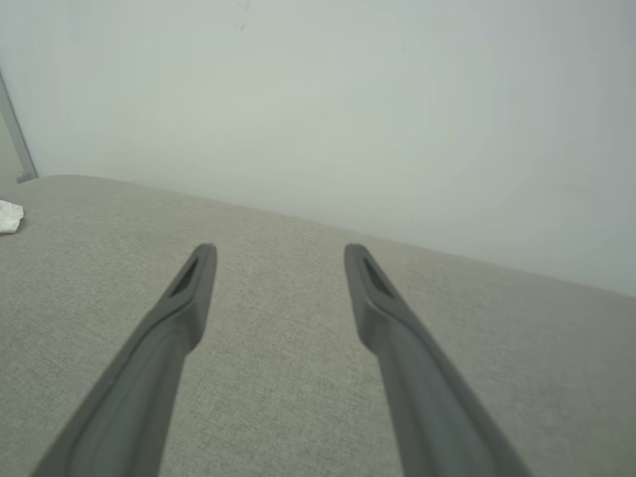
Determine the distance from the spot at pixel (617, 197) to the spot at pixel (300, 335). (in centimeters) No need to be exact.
51 centimeters.
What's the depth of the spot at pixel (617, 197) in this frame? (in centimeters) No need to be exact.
49 centimeters.
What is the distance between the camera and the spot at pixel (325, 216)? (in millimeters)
640 millimeters.
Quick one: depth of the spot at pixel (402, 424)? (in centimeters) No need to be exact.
7 centimeters.
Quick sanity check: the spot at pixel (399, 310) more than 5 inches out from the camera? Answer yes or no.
No.
